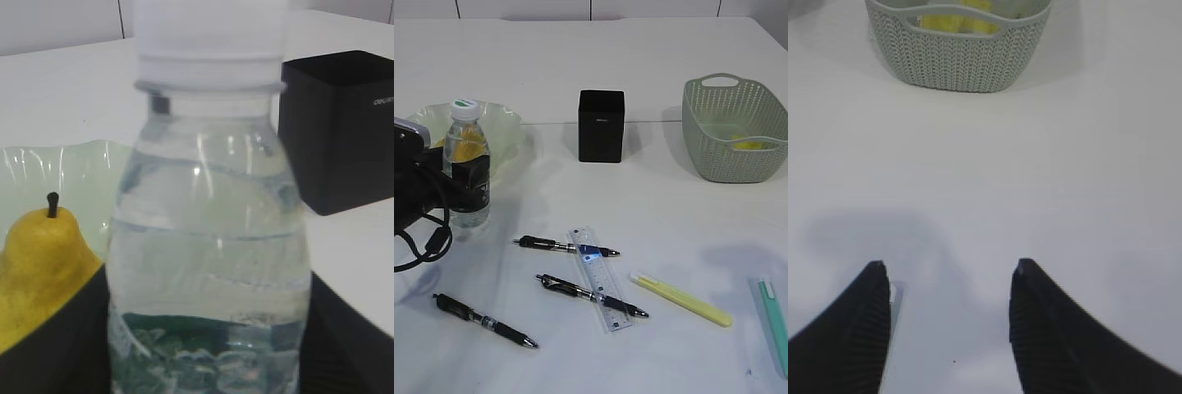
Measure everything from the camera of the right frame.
Am I supposed to move up or down in my camera frame to point at the basket at (960,42)?
a: down
b: up
b
By how much, and which way, is the basket at (960,42) off to the side of the gripper, in mm? Roughly is fine.
14 millimeters right.
Would a 300 millimeters advance of the TCP along its approach vector fall short of the basket at (960,42)?
a: No
b: Yes
a
